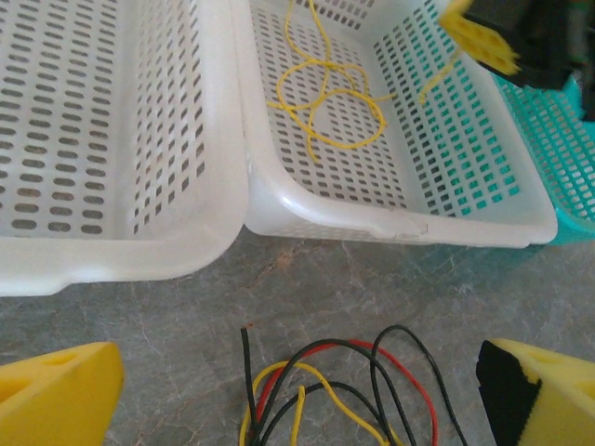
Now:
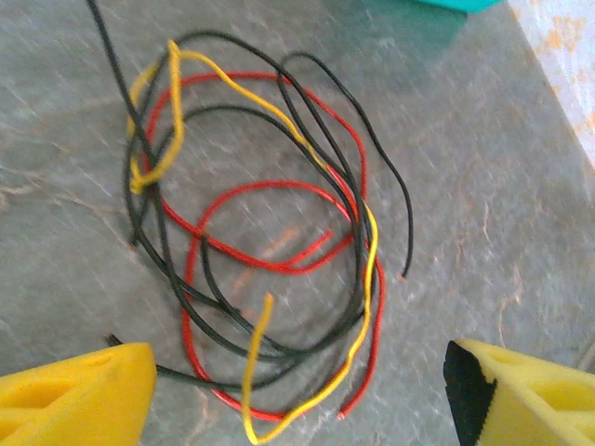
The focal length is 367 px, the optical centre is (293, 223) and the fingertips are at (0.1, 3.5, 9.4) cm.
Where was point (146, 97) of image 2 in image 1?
[262, 387]
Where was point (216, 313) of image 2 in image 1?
out of view
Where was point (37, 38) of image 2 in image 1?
[196, 326]
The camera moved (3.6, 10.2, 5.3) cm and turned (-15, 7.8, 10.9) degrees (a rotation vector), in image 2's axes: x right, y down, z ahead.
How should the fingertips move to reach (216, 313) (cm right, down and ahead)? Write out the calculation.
Match in image 1: out of view, so can't triangulate
Depth by eye ≈ 17.2 cm
Right of the camera = (x - centre x) × depth / focal length = (216 - 293) × 17.2 / 367 = -3.6 cm
Down from the camera = (y - centre y) × depth / focal length = (313 - 223) × 17.2 / 367 = 4.2 cm
From the fingertips = (right, down, depth) - fingertips = (-3.6, 4.2, 17.2) - (0.1, 3.5, 9.4) = (-3.7, 0.7, 7.8) cm
Between the fingers? no
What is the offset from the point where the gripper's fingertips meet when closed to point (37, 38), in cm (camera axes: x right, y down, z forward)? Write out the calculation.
Match in image 1: (196, 326)
Lens distortion: small
Corrected for the turn = (196, 326) rotated by (15, -7.8, -10.9) degrees = (159, 251)
Shift in y = 251 - 38 = 213 px
Pixels from centre = 251 - 223 = 28 px
Depth = (focal length × move down - pixels from centre × move ahead) / shift = (367 × 10.2 - 28 × 5.3) / 213 = (3743.4 - 148.4) / 213 = 3595 / 213 = 16.9 cm
Right of the camera = (x - centre x) × depth / focal length = (37 - 293) × 16.9 / 367 = -11.8 cm
Down from the camera = (y - centre y) × depth / focal length = (38 - 223) × 16.9 / 367 = -8.5 cm
From the fingertips = (right, down, depth) - fingertips = (-11.8, -8.5, 16.9) - (0.1, 3.5, 9.4) = (-11.9, -12.0, 7.5) cm
Between the fingers? no
